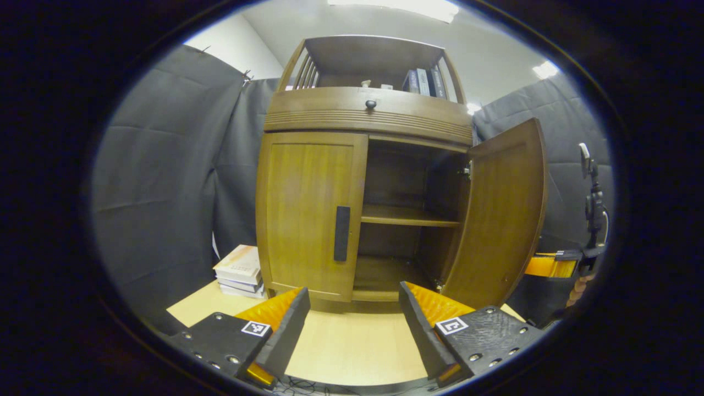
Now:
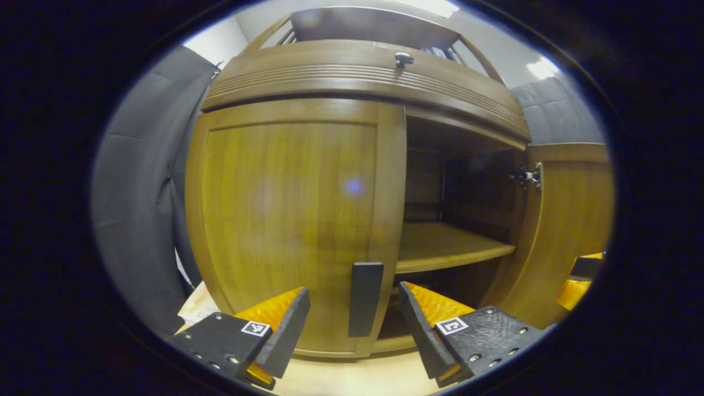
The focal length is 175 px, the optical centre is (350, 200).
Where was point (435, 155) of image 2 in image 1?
[421, 158]
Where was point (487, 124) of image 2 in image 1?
[427, 138]
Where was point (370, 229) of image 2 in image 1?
[347, 196]
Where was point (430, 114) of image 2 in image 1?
[384, 137]
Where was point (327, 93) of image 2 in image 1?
[330, 129]
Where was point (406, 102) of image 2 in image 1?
[372, 132]
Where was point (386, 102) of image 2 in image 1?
[359, 133]
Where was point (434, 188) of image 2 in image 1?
[420, 184]
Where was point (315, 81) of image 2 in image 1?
[323, 122]
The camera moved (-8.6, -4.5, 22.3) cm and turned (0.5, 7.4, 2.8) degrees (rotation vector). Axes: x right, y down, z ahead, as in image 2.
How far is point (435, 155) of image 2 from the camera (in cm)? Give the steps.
Match in image 1: (421, 158)
Lens distortion: too large to triangulate
Depth by eye ≈ 56.1 cm
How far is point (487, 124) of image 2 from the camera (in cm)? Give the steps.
Match in image 1: (427, 138)
Lens distortion: too large to triangulate
Depth by eye ≈ 19.3 cm
